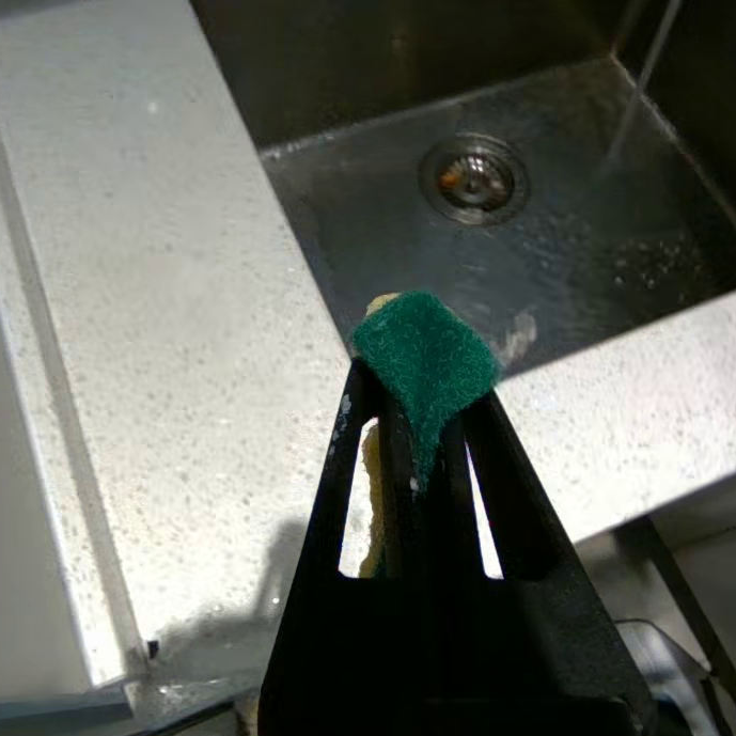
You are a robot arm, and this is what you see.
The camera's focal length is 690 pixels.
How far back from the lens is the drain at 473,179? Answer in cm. 75.6
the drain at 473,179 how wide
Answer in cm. 11.9
